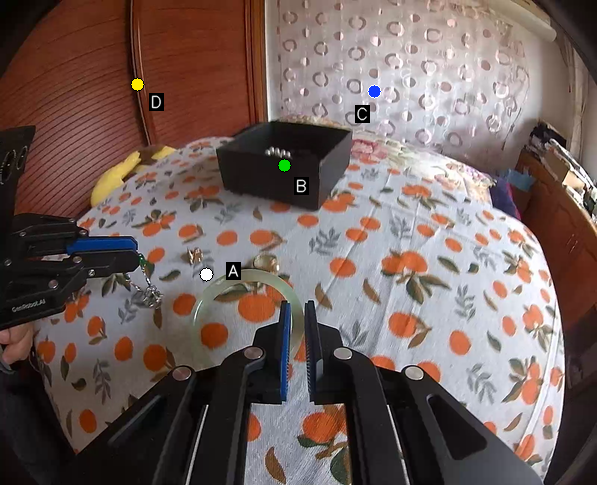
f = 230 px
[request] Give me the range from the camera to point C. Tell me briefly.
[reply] I'd estimate 1545 mm.
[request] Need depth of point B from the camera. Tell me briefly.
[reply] Maybe 210 mm.
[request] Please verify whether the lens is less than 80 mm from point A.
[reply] no
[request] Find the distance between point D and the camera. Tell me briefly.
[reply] 532 mm from the camera.
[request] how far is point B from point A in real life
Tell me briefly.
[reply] I get 123 mm.
